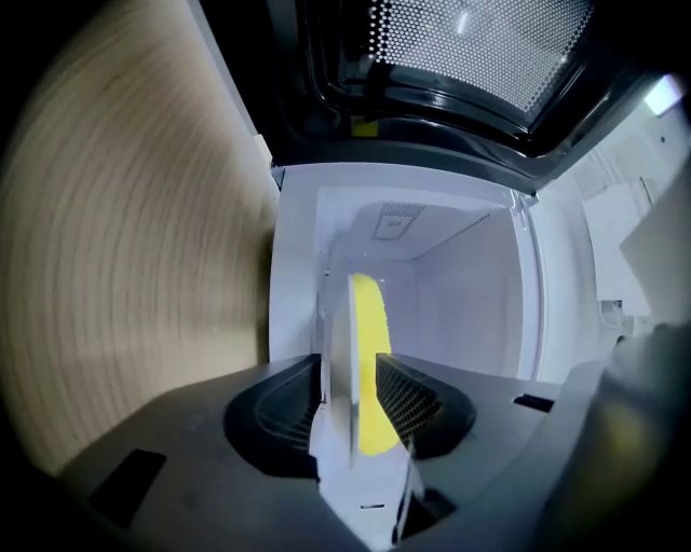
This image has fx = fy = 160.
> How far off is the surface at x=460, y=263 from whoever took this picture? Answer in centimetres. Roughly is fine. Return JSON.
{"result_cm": 20}
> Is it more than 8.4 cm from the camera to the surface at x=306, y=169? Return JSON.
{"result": true}
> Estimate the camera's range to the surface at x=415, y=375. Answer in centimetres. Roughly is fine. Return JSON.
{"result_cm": 6}
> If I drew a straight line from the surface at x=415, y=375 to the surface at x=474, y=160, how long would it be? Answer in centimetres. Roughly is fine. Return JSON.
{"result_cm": 14}
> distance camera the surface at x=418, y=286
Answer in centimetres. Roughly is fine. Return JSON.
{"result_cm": 30}
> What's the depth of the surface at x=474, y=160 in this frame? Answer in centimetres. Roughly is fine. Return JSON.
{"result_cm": 9}
